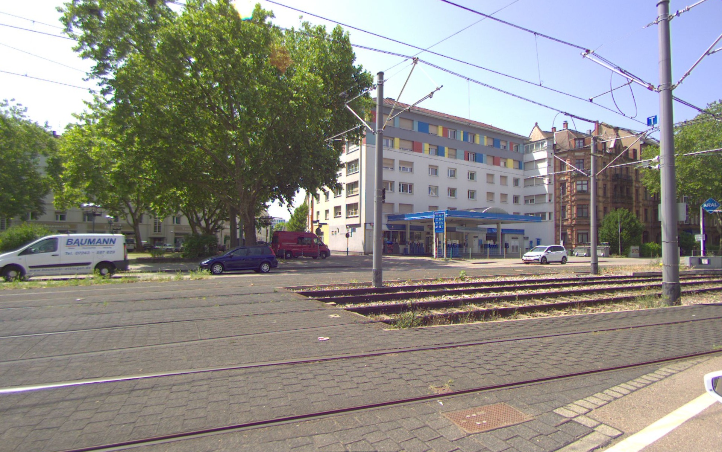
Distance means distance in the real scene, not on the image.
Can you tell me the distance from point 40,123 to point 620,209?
7628 centimetres

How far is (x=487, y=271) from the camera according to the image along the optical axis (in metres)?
18.3

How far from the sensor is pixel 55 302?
798 centimetres

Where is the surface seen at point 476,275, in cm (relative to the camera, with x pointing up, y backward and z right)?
(-205, -1707, 521)

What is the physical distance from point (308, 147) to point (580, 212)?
48404 millimetres

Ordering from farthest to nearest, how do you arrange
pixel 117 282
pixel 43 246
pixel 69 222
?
pixel 69 222 > pixel 43 246 > pixel 117 282

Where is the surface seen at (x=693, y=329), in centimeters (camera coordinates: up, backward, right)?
(-160, -616, 548)

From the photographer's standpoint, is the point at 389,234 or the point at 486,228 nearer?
the point at 389,234

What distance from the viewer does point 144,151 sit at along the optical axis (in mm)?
24167

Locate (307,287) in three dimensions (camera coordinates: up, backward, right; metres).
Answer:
(-1.82, -11.85, -1.79)

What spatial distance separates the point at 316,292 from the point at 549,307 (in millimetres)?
6255

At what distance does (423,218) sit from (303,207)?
89.2 ft

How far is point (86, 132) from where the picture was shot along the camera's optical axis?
2547 centimetres

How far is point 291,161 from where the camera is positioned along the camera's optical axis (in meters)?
28.2

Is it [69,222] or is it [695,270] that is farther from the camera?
[69,222]

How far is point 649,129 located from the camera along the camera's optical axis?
941 cm

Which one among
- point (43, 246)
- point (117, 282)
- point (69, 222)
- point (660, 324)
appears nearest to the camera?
point (660, 324)

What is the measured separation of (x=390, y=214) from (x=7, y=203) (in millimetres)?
42922

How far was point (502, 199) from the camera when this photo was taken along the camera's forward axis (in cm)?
6090

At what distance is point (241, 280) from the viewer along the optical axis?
12.4 metres

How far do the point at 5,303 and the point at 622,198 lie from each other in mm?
72342

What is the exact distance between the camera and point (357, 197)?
47970mm

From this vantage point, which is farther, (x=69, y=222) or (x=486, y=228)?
(x=69, y=222)
